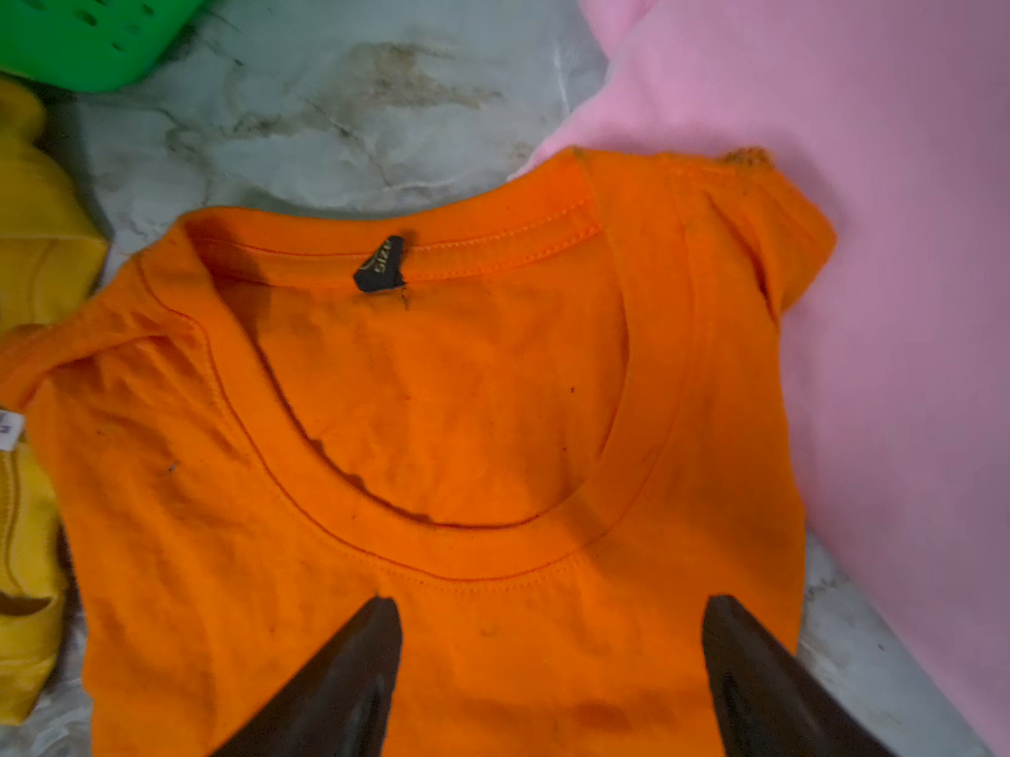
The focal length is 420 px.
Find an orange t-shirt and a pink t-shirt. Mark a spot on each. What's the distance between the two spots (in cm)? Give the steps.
Orange t-shirt: pixel (449, 426), depth ≈ 14.1 cm
Pink t-shirt: pixel (973, 328), depth ≈ 13.2 cm
Gap in the image plane ≈ 16.8 cm
Depth gap = 14.1 − 13.2 = 0.9 cm
Straight-line distance = √(gap in the image plane² + depth gap²) = √(16.8² + 0.9²) = 16.8 cm
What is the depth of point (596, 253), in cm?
11.6
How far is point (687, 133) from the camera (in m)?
0.12
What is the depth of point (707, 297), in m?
0.10
